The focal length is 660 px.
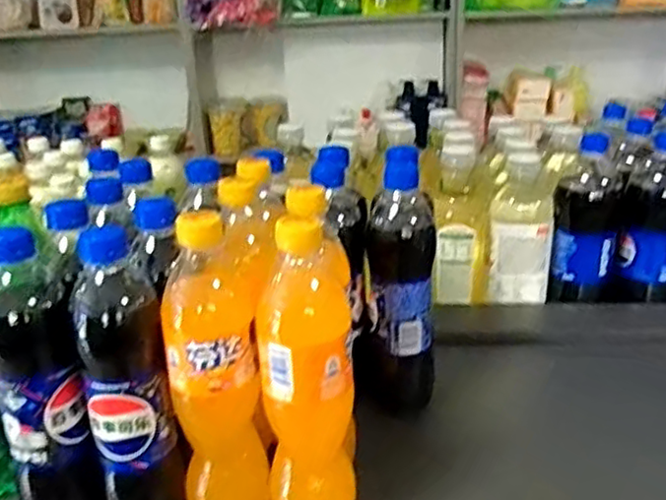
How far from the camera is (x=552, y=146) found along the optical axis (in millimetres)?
907

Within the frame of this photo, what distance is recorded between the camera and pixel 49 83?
2.069m

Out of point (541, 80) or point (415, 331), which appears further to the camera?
point (541, 80)

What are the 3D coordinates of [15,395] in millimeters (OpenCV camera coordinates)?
(-217, 99, 452)

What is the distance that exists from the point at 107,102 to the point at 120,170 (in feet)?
5.525

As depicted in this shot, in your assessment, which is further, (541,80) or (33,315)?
(541,80)

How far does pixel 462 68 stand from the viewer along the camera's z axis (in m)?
1.872

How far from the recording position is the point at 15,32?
204.8 centimetres

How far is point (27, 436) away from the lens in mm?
460

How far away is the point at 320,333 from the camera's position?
42.3cm

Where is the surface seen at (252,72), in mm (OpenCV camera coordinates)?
(-240, -532, 1974)

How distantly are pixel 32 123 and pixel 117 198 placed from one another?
173.2cm

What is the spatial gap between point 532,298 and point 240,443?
0.462m

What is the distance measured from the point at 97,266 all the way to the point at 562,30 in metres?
1.810

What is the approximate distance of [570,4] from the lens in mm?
1807

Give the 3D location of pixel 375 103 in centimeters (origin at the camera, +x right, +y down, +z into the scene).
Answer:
(13.0, -44.3, 200.1)

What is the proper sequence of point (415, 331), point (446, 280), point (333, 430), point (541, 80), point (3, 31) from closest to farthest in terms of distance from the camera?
point (333, 430) → point (415, 331) → point (446, 280) → point (541, 80) → point (3, 31)

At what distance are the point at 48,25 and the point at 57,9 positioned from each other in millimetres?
55

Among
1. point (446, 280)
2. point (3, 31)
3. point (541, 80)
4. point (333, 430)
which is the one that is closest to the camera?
point (333, 430)

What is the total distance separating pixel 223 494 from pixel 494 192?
47.5 centimetres

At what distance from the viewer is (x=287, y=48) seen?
1962mm

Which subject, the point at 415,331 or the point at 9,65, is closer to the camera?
the point at 415,331

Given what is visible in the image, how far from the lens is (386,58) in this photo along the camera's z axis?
6.394ft
